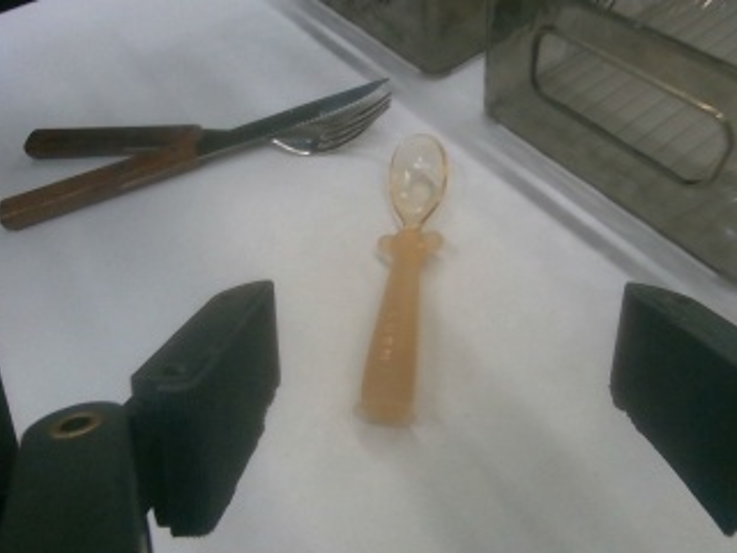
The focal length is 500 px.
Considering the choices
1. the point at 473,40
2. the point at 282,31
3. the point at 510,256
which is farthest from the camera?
the point at 282,31

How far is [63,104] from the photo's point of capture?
31.3cm

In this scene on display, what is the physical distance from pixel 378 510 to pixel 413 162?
0.154 meters

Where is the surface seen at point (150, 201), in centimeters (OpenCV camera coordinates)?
(-10.7, -3.7, 25.4)

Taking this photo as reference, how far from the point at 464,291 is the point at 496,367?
34mm

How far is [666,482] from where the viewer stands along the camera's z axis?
149mm

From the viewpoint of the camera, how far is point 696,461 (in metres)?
0.075

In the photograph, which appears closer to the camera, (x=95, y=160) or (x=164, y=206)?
(x=164, y=206)

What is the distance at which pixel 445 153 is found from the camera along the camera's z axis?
0.243 metres

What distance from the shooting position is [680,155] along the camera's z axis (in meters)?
0.171

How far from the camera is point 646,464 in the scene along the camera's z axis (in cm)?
15.3

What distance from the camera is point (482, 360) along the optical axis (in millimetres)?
181

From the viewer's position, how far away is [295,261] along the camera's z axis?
0.723 feet

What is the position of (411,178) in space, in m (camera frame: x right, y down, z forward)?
(0.021, -0.046, 0.235)

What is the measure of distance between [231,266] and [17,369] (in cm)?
9.4

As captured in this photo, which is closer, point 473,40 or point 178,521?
point 178,521

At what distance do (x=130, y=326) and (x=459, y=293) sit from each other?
0.137m

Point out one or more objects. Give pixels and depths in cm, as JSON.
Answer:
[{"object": "orange spoon", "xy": [404, 302], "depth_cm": 18.6}]
